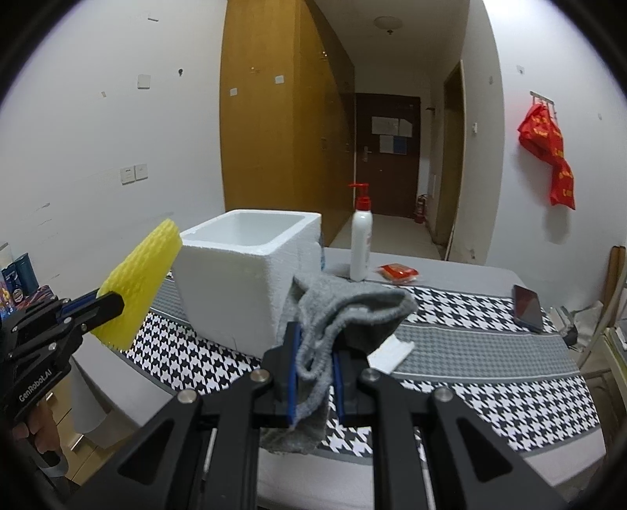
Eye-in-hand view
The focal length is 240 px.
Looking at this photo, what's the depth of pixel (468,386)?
roughly 24.5 centimeters
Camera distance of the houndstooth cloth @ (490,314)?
roughly 37.0 centimeters
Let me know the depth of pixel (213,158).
roughly 148.3 centimeters
